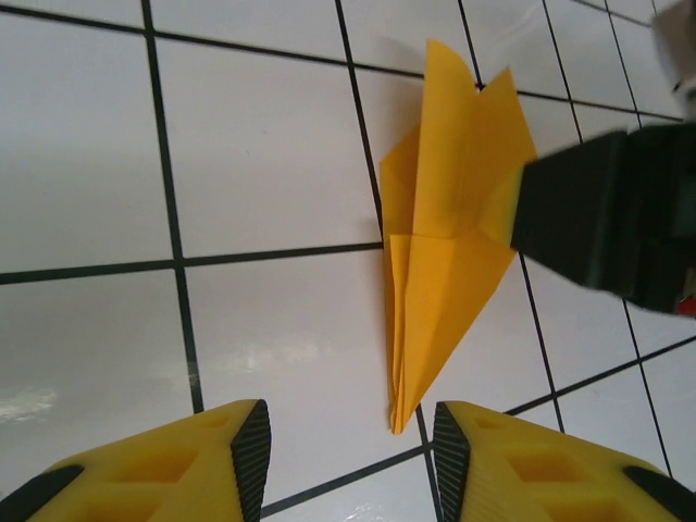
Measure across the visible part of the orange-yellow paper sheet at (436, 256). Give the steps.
True size ~ 19.0 cm
Edges: (398, 432), (474, 84)
Size in the image = sqrt((474 - 398)**2 + (432 - 84)**2) = 356 px
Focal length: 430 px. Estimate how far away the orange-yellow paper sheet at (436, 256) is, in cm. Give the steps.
Distance from the camera = focal length * true size / size in the image = 430 * 19.0 / 356 = 22.9 cm
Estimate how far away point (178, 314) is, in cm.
16.5
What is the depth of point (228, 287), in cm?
17.6
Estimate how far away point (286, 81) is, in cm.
20.9
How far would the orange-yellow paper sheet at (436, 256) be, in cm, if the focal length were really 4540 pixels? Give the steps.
Distance from the camera = focal length * true size / size in the image = 4540 * 19.0 / 356 = 242.3 cm
